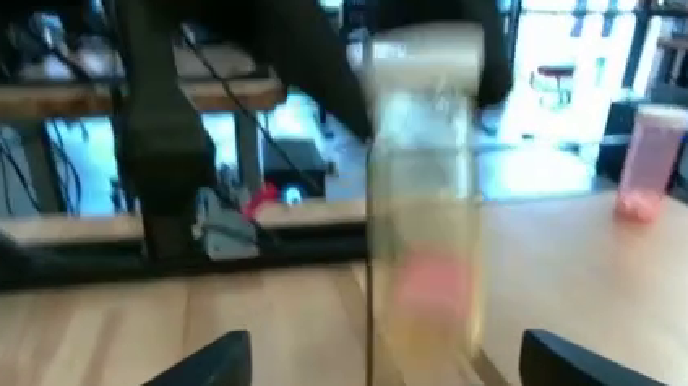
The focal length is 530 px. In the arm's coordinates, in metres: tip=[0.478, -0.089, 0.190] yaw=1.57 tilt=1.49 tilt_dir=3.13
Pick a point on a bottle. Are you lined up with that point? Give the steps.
Bottle: pixel (425, 59)
Going straight down, the gripper lands at: (399, 355)
Gap right in the image ≈ 0.003 m
Gap up in the image ≈ 0.015 m
Image right, in the arm's axes = (cos(yaw), sin(yaw)) = (cos(1.57), sin(1.57)) = (0.001, 1.000)
Image up, in the arm's axes = (-sin(yaw), cos(yaw)) = (-1.000, 0.001)
Move = gap right × image right + gap up × image up = 0.003 × (0.001, 1.000) + 0.015 × (-1.000, 0.001) = (-0.015, 0.003) m
Target = tip + move = (0.478, -0.089) + (-0.015, 0.003) = (0.463, -0.086) m
Length of the move = √((-0.015)² + 0.003²) = 0.015 m
Lined up (within 0.02 m)? 0.015 < 0.02, so yes
